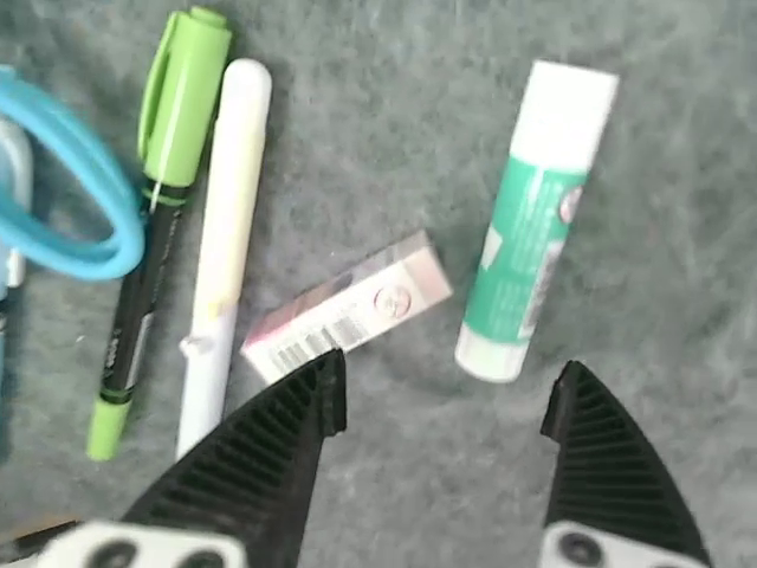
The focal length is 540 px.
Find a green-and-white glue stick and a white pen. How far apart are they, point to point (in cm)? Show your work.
Green-and-white glue stick: pixel (534, 224), depth ≈ 14.1 cm
White pen: pixel (225, 249), depth ≈ 14.9 cm
Offset in the image plane ≈ 8.4 cm
Depth offset = 14.9 - 14.1 = 0.8 cm
Distance = sqrt(offset in the image plane^2 + depth offset^2) = sqrt(8.4^2 + 0.8^2) = 8.4 cm
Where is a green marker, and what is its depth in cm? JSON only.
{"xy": [154, 214], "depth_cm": 14.8}
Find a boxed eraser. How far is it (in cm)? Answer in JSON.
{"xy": [349, 308], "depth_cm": 15.3}
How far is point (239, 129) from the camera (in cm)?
13.7
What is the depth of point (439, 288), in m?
0.153
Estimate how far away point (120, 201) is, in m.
0.141
